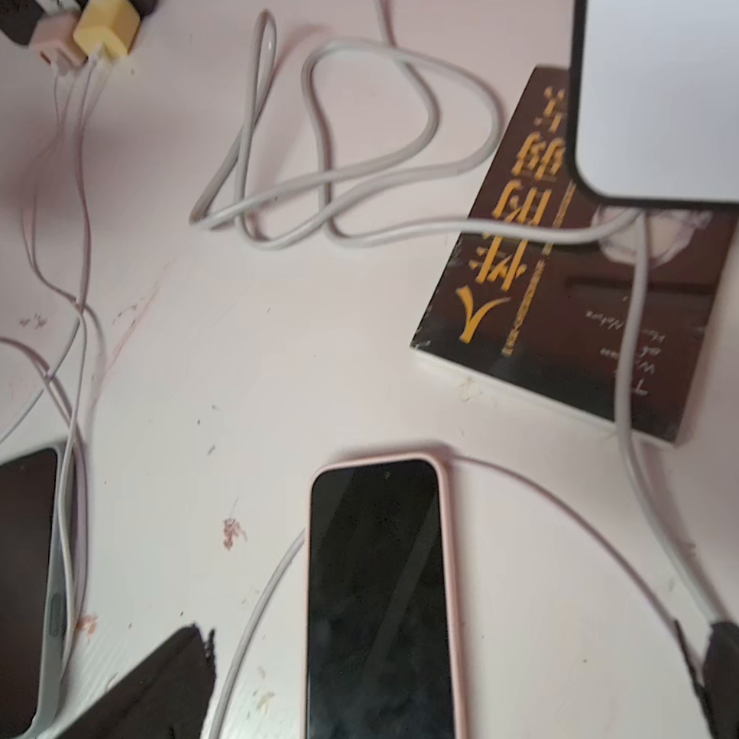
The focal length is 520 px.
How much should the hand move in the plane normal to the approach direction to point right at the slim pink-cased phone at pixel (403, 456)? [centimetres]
Left: 2.5 cm and down: 7.7 cm.

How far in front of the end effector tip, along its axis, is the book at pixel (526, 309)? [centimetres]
20.8 cm.

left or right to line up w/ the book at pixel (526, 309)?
Right.

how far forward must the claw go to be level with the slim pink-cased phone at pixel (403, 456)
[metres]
0.163 m.

